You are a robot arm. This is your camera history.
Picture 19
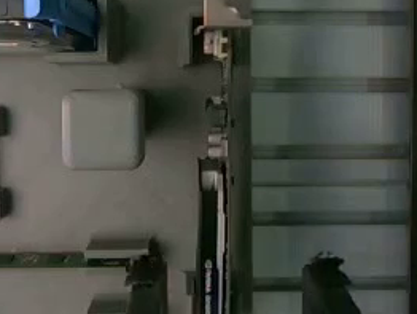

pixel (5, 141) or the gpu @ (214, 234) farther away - pixel (5, 141)
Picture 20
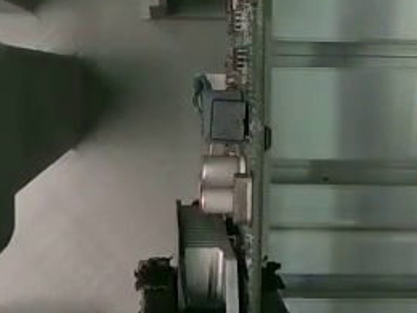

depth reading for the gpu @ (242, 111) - 13.4 cm
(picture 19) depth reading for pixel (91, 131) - 22.3 cm
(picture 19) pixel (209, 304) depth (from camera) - 30.1 cm
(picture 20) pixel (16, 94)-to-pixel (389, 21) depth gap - 12.3 cm
